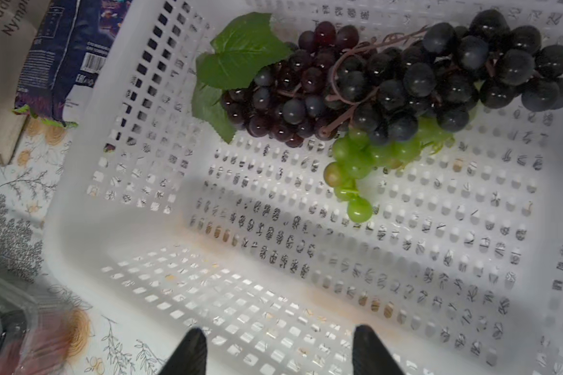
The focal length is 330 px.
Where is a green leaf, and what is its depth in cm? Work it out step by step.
Location: (246, 46)
Opposite edges: (201, 82), (271, 29)
Size in the image = √((271 − 201)² + (82 − 29)²) = 88 px
Real size ≈ 6.8 cm
Depth = focal length × real size / size in the image = 330 × 6.8 / 88 = 25.5 cm
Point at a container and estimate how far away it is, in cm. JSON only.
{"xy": [537, 269], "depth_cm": 21.2}
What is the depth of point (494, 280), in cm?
22.1
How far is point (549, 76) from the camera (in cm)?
19.8
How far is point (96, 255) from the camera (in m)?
0.23
